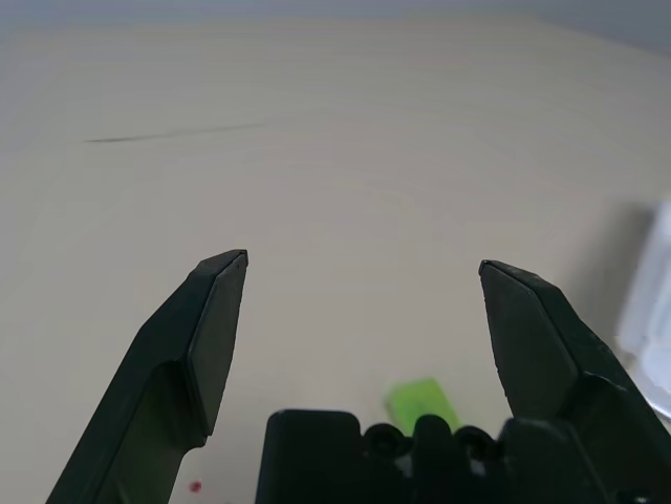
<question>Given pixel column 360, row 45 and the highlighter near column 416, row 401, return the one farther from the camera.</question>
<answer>pixel column 360, row 45</answer>
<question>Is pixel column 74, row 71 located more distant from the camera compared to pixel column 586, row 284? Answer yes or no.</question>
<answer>yes</answer>
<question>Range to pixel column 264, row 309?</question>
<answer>roughly 25.4 centimetres</answer>
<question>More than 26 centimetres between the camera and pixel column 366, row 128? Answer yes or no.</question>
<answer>yes</answer>
